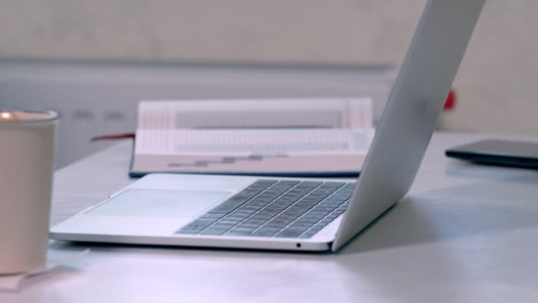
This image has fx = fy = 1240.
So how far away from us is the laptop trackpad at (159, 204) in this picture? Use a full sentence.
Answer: The laptop trackpad at (159, 204) is at a depth of 0.937 metres.
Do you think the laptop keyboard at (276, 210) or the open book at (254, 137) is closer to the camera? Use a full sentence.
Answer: Of the laptop keyboard at (276, 210) and the open book at (254, 137), the shallower in depth is the laptop keyboard.
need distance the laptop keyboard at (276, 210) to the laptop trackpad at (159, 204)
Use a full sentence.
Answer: A straight line from the laptop keyboard at (276, 210) to the laptop trackpad at (159, 204) would be 0.091 metres long.
